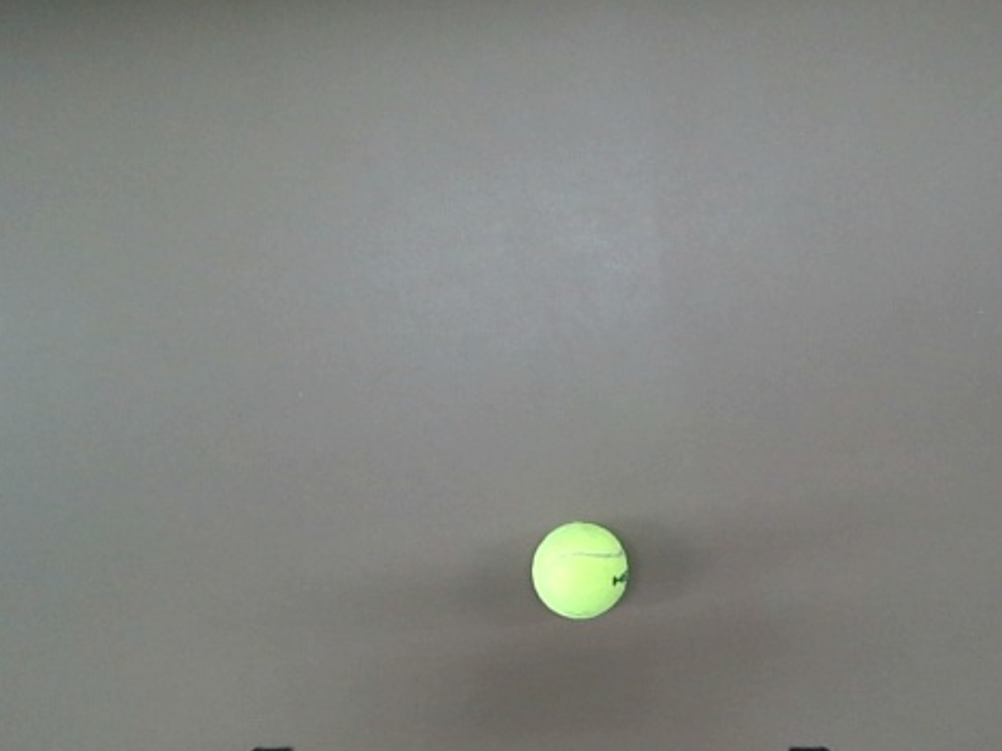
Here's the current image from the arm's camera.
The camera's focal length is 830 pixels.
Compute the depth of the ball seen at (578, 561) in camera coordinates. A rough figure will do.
22 inches
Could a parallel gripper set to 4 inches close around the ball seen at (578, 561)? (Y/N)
Y
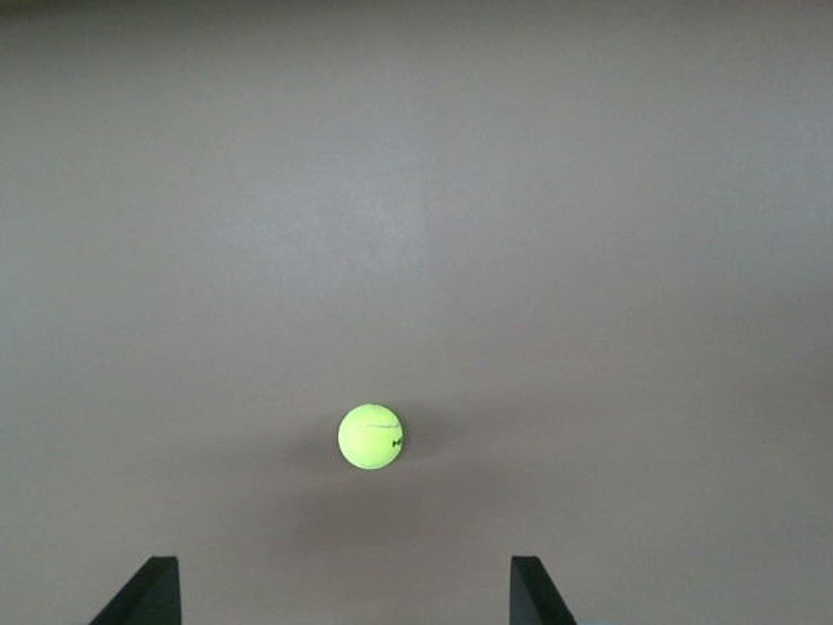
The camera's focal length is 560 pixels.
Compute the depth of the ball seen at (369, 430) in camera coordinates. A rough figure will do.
22 inches
